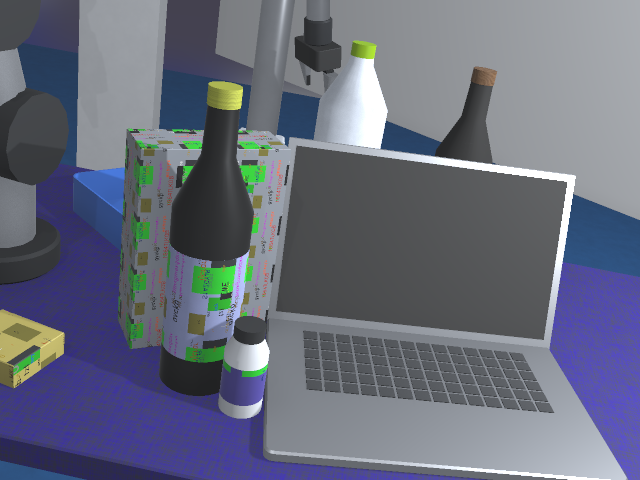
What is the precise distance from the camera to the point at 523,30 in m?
4.156

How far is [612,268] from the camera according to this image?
10.551 ft

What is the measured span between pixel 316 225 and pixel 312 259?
0.040 meters

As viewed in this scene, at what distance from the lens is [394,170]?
85.3 cm

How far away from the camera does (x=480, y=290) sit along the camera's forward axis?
0.876 metres

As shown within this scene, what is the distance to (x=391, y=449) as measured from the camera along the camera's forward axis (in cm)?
67.4

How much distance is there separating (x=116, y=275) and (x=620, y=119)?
3.542 meters

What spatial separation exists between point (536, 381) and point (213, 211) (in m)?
0.421

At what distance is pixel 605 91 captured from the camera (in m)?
3.888

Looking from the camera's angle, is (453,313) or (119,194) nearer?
(453,313)

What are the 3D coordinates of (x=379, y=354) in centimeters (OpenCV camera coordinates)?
(6.7, 12.8, 81.7)

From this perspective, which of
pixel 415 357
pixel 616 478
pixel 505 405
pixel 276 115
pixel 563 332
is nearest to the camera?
pixel 616 478

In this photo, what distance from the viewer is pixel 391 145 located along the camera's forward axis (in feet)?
14.610

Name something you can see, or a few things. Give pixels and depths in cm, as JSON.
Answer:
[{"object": "bottle", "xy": [244, 369], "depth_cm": 67.6}, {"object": "box", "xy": [25, 347], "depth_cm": 70.6}]

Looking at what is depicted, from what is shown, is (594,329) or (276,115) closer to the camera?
(594,329)

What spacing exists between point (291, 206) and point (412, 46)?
4113 mm

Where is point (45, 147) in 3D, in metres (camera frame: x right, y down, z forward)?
(-0.315, -0.106, 0.838)

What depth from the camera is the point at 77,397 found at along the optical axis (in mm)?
691
